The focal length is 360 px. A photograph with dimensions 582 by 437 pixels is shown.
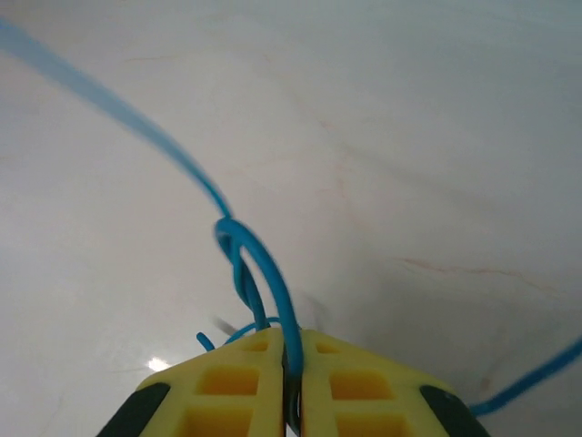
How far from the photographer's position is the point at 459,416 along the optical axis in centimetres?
5.5

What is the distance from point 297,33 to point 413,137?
7.3 centimetres

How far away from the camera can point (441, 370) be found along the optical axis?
0.113 metres

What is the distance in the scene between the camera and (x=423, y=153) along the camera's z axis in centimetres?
13.1

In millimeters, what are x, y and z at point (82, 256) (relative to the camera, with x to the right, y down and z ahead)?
(-96, 17, 165)

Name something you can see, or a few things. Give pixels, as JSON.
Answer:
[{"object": "blue cable", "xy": [273, 282]}]

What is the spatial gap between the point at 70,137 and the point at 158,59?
62 millimetres

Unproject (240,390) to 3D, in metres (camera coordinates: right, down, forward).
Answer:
(-0.010, 0.035, 0.072)

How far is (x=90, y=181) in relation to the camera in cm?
17.4

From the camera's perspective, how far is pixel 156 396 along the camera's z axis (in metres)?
0.060

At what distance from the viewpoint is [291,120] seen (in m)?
0.150

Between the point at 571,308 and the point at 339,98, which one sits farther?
the point at 339,98

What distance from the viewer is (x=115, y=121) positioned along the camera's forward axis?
179 mm

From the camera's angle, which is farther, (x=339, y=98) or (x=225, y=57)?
(x=225, y=57)

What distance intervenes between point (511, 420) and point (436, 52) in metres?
0.130

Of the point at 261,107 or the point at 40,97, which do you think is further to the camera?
the point at 40,97

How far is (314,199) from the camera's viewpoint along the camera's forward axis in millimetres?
139
